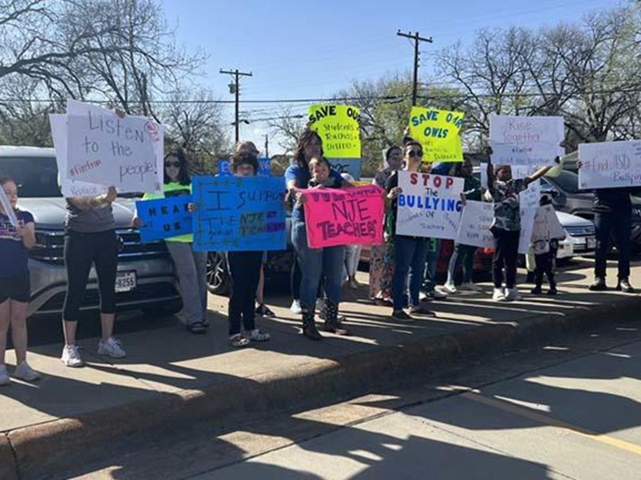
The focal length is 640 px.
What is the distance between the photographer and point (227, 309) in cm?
738

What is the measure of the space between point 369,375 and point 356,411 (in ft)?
2.27

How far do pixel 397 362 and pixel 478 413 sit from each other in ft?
3.48

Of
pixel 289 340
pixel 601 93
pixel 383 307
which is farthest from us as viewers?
pixel 601 93

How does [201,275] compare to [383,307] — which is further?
[383,307]

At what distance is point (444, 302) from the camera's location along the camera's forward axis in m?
8.03

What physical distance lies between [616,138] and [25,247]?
193 feet

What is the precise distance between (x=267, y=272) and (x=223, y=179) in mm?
2593

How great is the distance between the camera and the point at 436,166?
8041 millimetres

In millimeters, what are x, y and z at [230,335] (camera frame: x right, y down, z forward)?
(-806, 857, 5756)

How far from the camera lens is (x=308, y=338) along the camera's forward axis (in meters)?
5.99

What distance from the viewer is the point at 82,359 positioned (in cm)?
520

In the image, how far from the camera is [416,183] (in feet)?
22.7

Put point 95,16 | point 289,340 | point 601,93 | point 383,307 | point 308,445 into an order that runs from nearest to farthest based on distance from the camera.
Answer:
point 308,445, point 289,340, point 383,307, point 95,16, point 601,93

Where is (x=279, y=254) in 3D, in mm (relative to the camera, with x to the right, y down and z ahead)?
(-509, 176, 8010)

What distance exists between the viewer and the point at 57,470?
3720 mm

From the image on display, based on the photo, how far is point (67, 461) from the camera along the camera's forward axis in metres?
3.76

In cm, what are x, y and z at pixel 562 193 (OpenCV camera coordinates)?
(525, -101, 1416)

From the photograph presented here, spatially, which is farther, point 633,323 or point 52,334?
point 633,323

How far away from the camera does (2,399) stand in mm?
4231

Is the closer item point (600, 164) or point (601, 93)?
point (600, 164)

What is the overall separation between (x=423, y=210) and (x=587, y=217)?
8.22 m

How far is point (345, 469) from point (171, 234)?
285 cm
